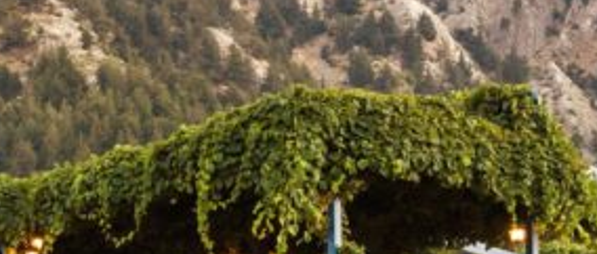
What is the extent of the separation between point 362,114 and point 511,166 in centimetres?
167

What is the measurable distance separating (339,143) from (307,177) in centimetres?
45

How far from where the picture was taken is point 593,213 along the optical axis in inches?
775

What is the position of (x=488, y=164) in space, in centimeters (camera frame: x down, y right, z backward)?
(31, 157, -1865)

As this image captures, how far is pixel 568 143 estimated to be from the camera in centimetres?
1945

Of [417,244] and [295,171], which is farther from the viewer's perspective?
[417,244]

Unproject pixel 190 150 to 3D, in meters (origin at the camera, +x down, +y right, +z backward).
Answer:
(0.19, -0.89, -18.54)

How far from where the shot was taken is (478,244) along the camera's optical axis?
24148 millimetres

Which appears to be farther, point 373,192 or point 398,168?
point 373,192

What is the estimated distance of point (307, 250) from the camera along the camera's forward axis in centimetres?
2301

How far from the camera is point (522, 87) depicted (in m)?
19.3

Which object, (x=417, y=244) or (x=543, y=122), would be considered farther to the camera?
(x=417, y=244)

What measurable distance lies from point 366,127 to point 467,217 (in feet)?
13.1

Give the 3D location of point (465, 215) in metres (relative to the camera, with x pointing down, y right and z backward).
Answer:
(0.85, 1.60, -21.61)

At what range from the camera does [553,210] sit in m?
19.2

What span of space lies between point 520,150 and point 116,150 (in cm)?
349

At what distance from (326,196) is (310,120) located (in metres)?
0.70

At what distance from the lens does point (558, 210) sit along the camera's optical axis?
19277mm

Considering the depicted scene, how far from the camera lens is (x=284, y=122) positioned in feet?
58.0

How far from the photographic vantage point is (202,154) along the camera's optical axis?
1831cm

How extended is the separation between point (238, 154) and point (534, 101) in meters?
2.88
